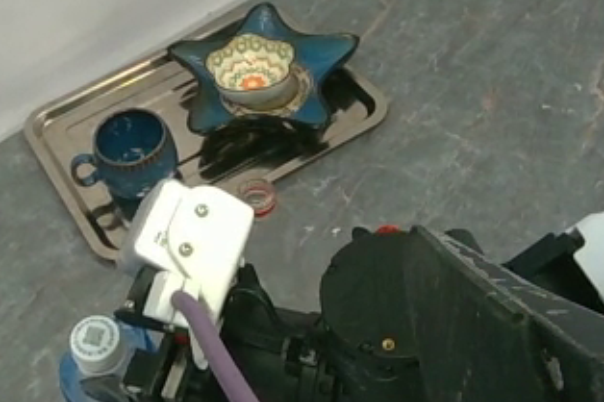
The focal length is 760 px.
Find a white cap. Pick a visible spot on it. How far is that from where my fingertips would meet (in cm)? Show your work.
Where the fingertips would meet: at (185, 246), depth ≈ 14.9 cm
White cap: at (95, 341), depth ≈ 44.1 cm
Ahead = object depth − fingertip depth = 44.1 − 14.9 = 29.2 cm
Right of the fingertips ≈ -5.6 cm
Down from the fingertips ≈ 9.2 cm
Distance = √(ahead² + right² + down²) = √(29.2² + (-5.6)² + 9.2²) = 31.1 cm
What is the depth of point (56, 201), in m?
0.79
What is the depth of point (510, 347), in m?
0.10
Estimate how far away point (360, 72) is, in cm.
85.6
